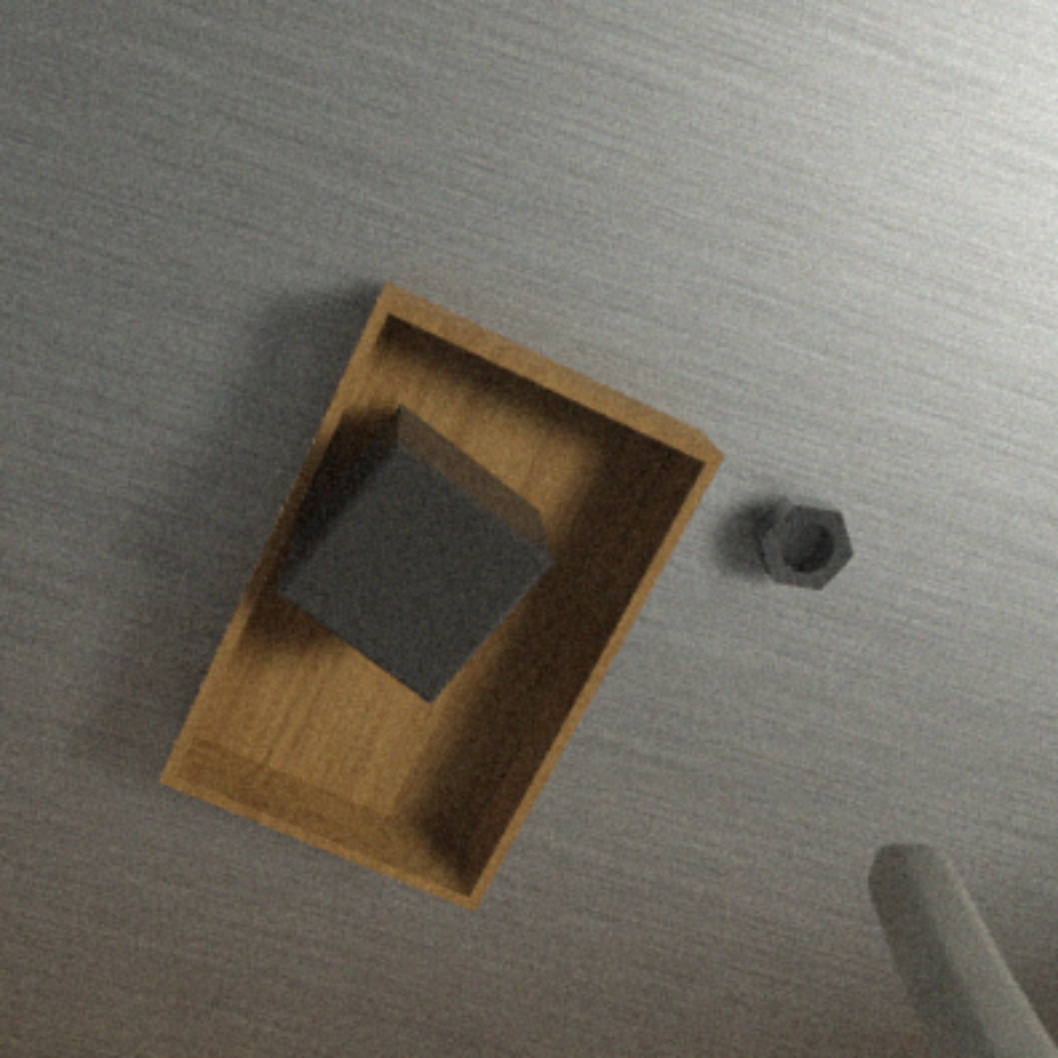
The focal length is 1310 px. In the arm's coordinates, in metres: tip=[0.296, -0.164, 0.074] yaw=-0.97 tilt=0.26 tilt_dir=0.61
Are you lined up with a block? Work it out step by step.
Block: at (415, 554)
Going straight down, the gripper lands at: (420, 571)
Gap right in the image ≈ -0.001 m
Gap up in the image ≈ 0.003 m
Image right, in the arm's axes = (cos(yaw), sin(yaw)) = (cos(-0.97), sin(-0.97)) = (0.565, -0.825)
Image up, in the arm's axes = (-sin(yaw), cos(yaw)) = (0.825, 0.565)
Move = gap right * image right + gap up * image up = -0.001 * (0.565, -0.825) + 0.003 * (0.825, 0.565) = (0.002, 0.003) m
Target = tip + move = (0.296, -0.164) + (0.002, 0.003) = (0.298, -0.161) m
Distance to move = sqrt(0.002^2 + 0.003^2) = 0.004 m
Lined up (within 0.02 m)? 0.004 < 0.02, so yes
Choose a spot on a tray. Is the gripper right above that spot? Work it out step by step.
Tray: at (524, 690)
Going straight down, the gripper lands at: (420, 571)
Gap right in the image ≈ 0.021 m
Gap up in the image ≈ -0.036 m
Image right, in the arm's axes = (cos(yaw), sin(yaw)) = (cos(-0.97), sin(-0.97)) = (0.565, -0.825)
Image up, in the arm's axes = (-sin(yaw), cos(yaw)) = (0.825, 0.565)
Move = gap right * image right + gap up * image up = 0.021 * (0.565, -0.825) + (-0.036) * (0.825, 0.565) = (-0.018, -0.038) m
Target = tip + move = (0.296, -0.164) + (-0.018, -0.038) = (0.278, -0.202) m
Distance to move = sqrt((-0.018)^2 + (-0.038)^2) = 0.042 m
Lined up (within 0.02 m)? 0.042 >= 0.02, so no
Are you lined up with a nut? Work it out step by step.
Nut: at (818, 559)
Going straight down, the gripper lands at: (420, 571)
Gap right in the image ≈ 0.078 m
Gap up in the image ≈ -0.007 m
Image right, in the arm's axes = (cos(yaw), sin(yaw)) = (cos(-0.97), sin(-0.97)) = (0.565, -0.825)
Image up, in the arm's axes = (-sin(yaw), cos(yaw)) = (0.825, 0.565)
Move = gap right * image right + gap up * image up = 0.078 * (0.565, -0.825) + (-0.007) * (0.825, 0.565) = (0.038, -0.068) m
Target = tip + move = (0.296, -0.164) + (0.038, -0.068) = (0.334, -0.232) m
Distance to move = sqrt(0.038^2 + (-0.068)^2) = 0.078 m
Lined up (within 0.02 m)? 0.078 >= 0.02, so no
